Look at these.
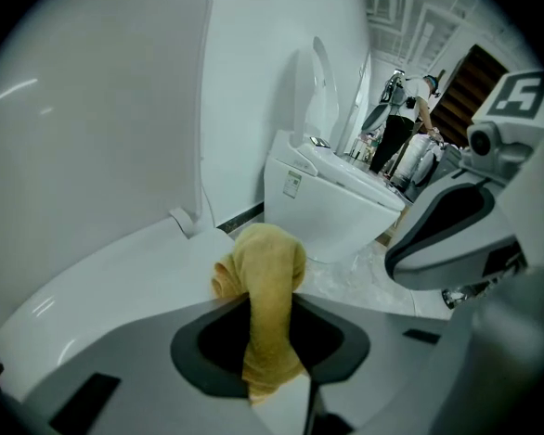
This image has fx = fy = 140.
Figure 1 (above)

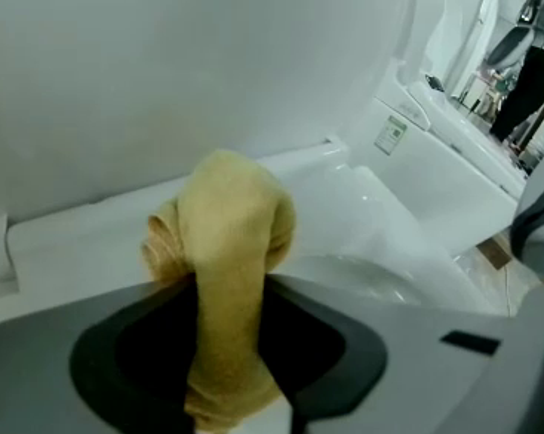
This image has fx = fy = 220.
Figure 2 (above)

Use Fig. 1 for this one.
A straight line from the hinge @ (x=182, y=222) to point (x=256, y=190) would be 61.8 centimetres long.
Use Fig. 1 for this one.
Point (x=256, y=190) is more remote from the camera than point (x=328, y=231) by 15.7 centimetres.
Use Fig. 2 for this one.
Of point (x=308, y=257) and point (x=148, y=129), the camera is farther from point (x=308, y=257).
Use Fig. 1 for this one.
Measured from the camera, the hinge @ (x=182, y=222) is 13.2 centimetres away.
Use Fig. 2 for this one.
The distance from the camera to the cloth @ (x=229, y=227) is 9.5 centimetres.
